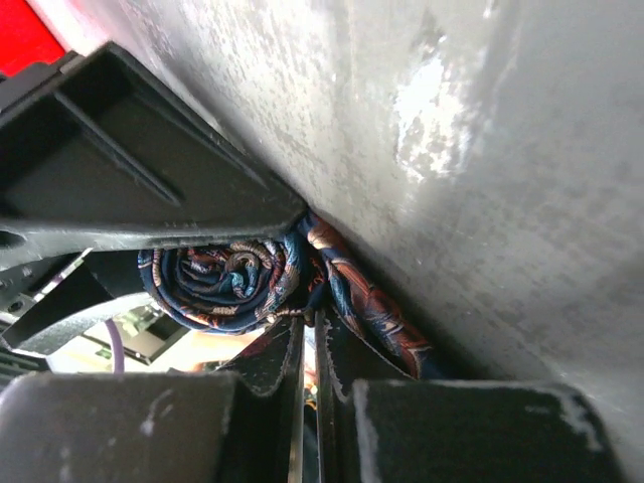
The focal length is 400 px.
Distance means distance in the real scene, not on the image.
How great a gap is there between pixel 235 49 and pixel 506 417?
8.2 cm

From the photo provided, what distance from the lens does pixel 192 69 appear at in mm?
116

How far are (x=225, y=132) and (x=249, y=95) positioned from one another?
0.139ft

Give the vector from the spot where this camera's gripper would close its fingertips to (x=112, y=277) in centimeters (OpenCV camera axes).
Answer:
(-7.8, -0.8, 0.3)

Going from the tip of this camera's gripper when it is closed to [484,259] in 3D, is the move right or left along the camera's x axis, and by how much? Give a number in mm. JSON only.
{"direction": "right", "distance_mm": 30}

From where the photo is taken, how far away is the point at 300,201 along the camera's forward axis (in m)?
0.115

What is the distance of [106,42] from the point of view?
4.84 inches

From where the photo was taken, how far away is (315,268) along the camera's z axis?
0.124m

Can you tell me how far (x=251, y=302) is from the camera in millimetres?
128

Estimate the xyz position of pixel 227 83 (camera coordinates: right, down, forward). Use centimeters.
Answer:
(-2.4, -4.2, 10.1)

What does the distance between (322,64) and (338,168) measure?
0.081ft

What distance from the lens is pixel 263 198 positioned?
0.116m

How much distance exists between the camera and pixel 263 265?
0.131 metres

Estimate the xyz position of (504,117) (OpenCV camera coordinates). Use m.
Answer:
(0.019, -0.014, 0.041)

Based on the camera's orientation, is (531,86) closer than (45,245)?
Yes

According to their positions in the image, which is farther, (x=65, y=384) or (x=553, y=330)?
(x=553, y=330)

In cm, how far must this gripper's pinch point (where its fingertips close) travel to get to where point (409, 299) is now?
5.3

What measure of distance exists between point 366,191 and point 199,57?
6.1 centimetres

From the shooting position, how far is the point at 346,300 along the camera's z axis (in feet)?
0.370

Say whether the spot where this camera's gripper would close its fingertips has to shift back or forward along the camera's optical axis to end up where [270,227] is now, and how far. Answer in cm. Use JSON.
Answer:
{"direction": "back", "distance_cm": 3.6}

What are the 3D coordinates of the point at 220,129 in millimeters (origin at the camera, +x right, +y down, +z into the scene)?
(-35, -40, 138)

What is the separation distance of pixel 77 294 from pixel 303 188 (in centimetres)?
10.7

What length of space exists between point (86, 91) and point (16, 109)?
1.9 cm

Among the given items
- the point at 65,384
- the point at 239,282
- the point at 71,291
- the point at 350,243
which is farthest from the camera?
the point at 71,291

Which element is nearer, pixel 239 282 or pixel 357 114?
pixel 357 114

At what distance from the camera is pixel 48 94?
4.52 inches

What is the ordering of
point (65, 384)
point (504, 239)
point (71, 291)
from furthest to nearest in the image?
point (71, 291), point (504, 239), point (65, 384)
